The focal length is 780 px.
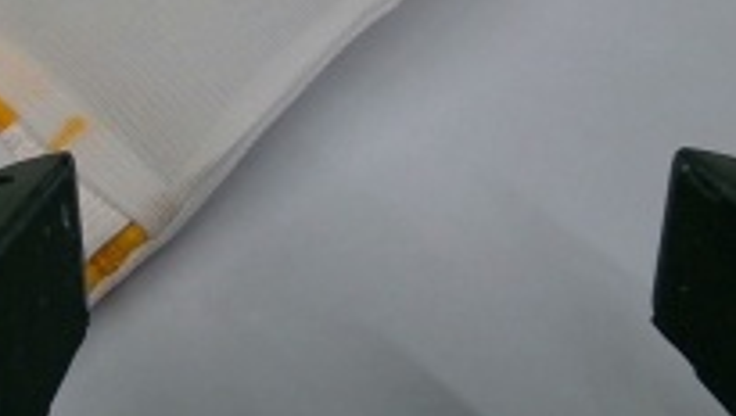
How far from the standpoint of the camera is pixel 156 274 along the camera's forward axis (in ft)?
0.444

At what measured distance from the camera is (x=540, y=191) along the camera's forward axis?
16.2 cm

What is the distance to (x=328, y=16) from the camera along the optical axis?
0.549ft

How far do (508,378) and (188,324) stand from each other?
5.6 centimetres

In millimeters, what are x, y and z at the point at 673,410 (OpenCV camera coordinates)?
(53, 35, 145)

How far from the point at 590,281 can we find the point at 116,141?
94 mm

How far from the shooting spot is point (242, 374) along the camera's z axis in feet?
0.427

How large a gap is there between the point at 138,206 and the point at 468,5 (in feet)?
0.309

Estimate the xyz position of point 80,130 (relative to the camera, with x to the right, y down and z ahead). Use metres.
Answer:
(-0.054, -0.014, 0.142)

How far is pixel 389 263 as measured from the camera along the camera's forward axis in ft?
0.481

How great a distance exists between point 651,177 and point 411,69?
2.18 inches

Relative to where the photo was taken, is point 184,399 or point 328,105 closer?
point 184,399

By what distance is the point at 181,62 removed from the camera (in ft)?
0.510

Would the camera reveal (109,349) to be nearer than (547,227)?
Yes

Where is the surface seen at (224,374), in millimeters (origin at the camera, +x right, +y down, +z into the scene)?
(-24, 27, 130)

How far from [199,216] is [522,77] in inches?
3.16

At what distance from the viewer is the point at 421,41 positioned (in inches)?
6.94

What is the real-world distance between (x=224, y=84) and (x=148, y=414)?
6.6 centimetres

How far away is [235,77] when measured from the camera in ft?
0.512

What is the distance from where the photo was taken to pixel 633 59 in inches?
7.33
